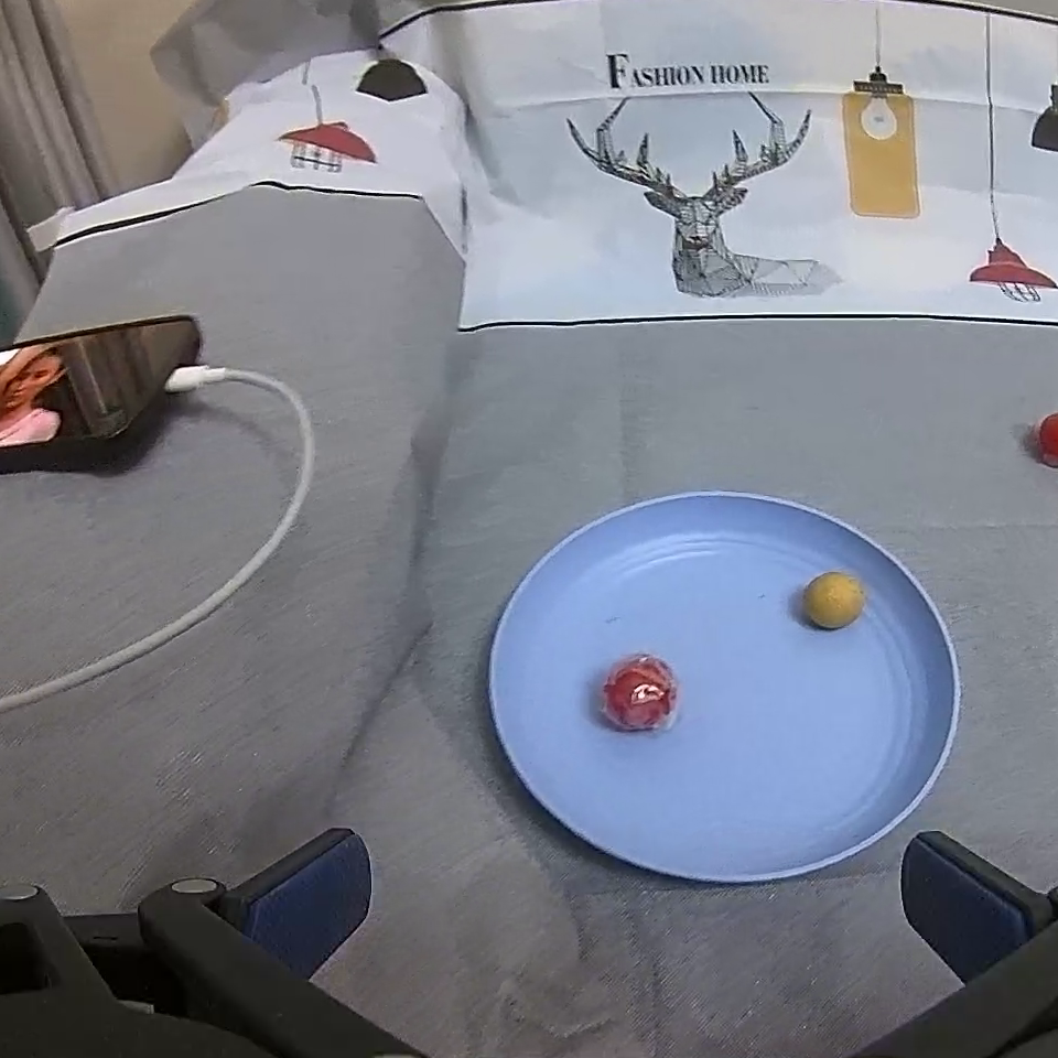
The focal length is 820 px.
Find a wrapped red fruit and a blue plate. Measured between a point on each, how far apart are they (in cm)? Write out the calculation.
Wrapped red fruit: at (639, 694), depth ≈ 33.3 cm
Blue plate: at (777, 819), depth ≈ 32.2 cm
Offset across the image ≈ 7.5 cm
Depth offset = 33.3 − 32.2 = 1.1 cm
Total distance = √(offset across the image² + depth offset²) = √(7.5² + 1.1²) = 7.6 cm
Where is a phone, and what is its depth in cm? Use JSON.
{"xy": [44, 400], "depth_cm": 24.5}
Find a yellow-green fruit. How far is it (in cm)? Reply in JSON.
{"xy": [832, 601], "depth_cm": 36.7}
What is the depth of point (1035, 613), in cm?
38.5
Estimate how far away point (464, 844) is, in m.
0.298
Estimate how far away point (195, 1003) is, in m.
0.074
